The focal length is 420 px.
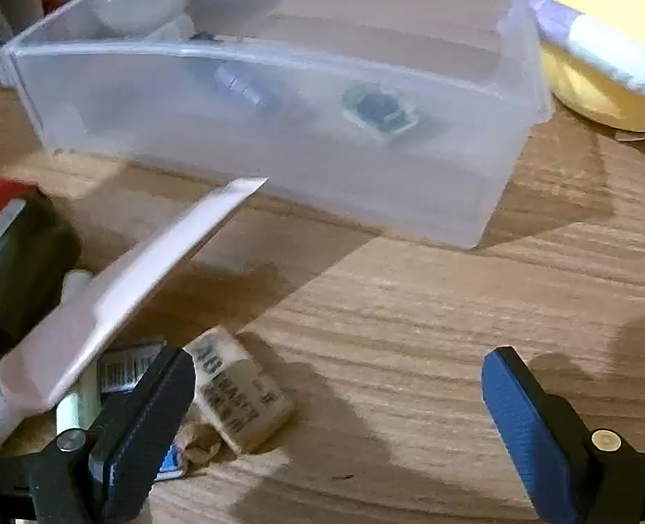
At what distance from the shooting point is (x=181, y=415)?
0.319 feet

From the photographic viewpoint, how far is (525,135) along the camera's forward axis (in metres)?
0.120

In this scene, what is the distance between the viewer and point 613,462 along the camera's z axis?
0.061 m

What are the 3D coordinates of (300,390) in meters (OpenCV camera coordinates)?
(-0.007, 0.043, 0.139)

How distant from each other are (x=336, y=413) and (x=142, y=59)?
0.151 m

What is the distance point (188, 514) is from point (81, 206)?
0.157 metres

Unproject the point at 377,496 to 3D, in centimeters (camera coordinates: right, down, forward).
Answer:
(1.6, 7.2, 11.7)

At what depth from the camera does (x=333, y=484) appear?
0.120m

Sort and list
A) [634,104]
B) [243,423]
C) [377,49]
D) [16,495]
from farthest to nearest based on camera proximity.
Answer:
1. [377,49]
2. [634,104]
3. [243,423]
4. [16,495]

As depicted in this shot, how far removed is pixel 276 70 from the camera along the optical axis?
132 mm

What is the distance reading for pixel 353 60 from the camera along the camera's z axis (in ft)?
0.405

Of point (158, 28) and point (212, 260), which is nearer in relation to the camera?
point (212, 260)

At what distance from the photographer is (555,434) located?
72 millimetres

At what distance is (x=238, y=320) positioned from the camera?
0.156 meters

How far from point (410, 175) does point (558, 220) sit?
90mm

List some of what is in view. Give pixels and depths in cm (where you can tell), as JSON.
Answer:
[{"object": "eraser", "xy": [241, 393], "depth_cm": 12.7}, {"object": "clear plastic bin", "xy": [275, 131]}, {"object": "white tube", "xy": [124, 296], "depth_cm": 12.8}]

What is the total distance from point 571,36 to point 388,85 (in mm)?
127

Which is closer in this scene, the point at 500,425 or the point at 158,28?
the point at 500,425
